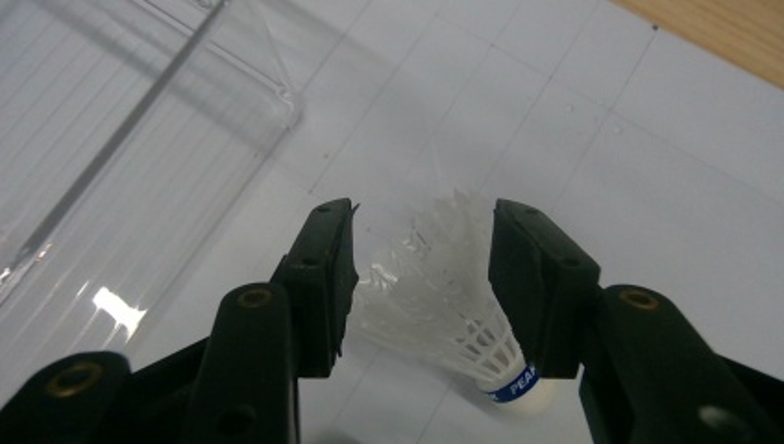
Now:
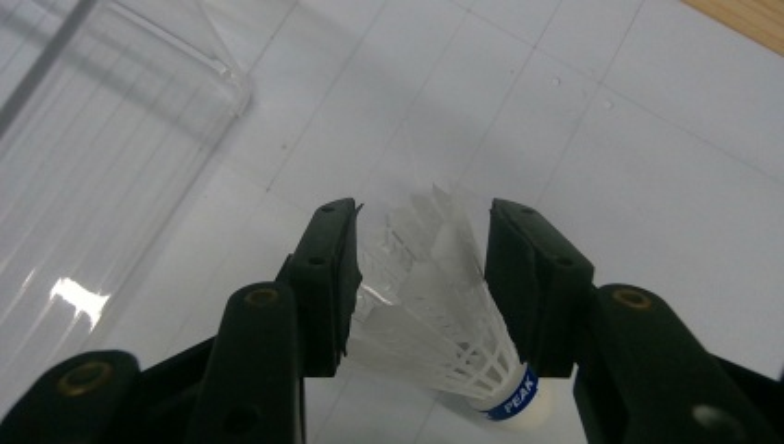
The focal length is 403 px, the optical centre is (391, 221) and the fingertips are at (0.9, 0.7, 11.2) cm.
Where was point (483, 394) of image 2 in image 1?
[491, 377]
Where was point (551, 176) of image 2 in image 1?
[564, 189]
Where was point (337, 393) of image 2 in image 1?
[364, 367]
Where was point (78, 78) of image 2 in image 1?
[165, 96]
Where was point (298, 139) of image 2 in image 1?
[339, 150]
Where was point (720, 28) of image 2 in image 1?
[724, 65]
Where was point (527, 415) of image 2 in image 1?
[532, 398]
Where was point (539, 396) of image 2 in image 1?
[542, 381]
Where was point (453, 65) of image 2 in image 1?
[477, 91]
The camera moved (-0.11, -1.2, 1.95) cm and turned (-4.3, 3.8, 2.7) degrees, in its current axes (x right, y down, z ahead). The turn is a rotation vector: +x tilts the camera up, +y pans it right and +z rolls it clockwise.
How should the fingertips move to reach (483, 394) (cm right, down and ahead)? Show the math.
Match in image 1: (491, 377)
Lens distortion: small
Without the rotation = (491, 377) rotated by (4.3, -3.8, -2.7) degrees = (467, 337)
Parallax in y = 337 − 394 = -57 px
Pixels from centre = 337 − 221 = 116 px
Depth = (focal length × move down − pixels from centre × move ahead) ÷ parallax = (403 × (-1.2) − 116 × 1.95) ÷ (-57) = (-483.6 − 226.2) ÷ (-57) = -709.8 ÷ (-57) = 12.5 cm
Right of the camera = (x − centre x) × depth ÷ focal length = (483 − 391) × 12.5 ÷ 403 = 2.9 cm
Down from the camera = (y − centre y) × depth ÷ focal length = (394 − 221) × 12.5 ÷ 403 = 5.4 cm
Offset = (right, down, depth) − fingertips = (2.9, 5.4, 12.5) − (0.9, 0.7, 11.2) = (2.0, 4.7, 1.3) cm
Between the fingers? no
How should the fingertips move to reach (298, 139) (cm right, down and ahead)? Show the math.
Match in image 1: (339, 150)
Lens distortion: small
Without the rotation = (339, 150) rotated by (4.3, -3.8, -2.7) degrees = (306, 121)
Parallax in y = 121 − 139 = -18 px
Pixels from centre = 121 − 221 = -100 px
Depth = (focal length × move down − pixels from centre × move ahead) ÷ parallax = (403 × (-1.2) − (-100) × 1.95) ÷ (-18) = (-483.6 − (-195)) ÷ (-18) = -288.6 ÷ (-18) = 16.0 cm
Right of the camera = (x − centre x) × depth ÷ focal length = (298 − 391) × 16.0 ÷ 403 = -3.7 cm
Down from the camera = (y − centre y) × depth ÷ focal length = (139 − 221) × 16.0 ÷ 403 = -3.3 cm
Offset = (right, down, depth) − fingertips = (-3.7, -3.3, 16.0) − (0.9, 0.7, 11.2) = (-4.6, -4.0, 4.8) cm
Between the fingers? no
